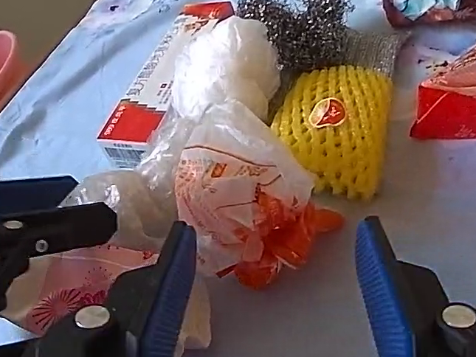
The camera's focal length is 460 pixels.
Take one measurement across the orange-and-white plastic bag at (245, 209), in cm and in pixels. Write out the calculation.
Actual span ≈ 6.2 cm
Edges: (184, 148), (301, 265)
Span in the image = sqrt((301 - 184)^2 + (265 - 148)^2) = 165 px
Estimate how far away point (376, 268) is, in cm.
9.6
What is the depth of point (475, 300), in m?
0.155
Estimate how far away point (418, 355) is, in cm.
6.9
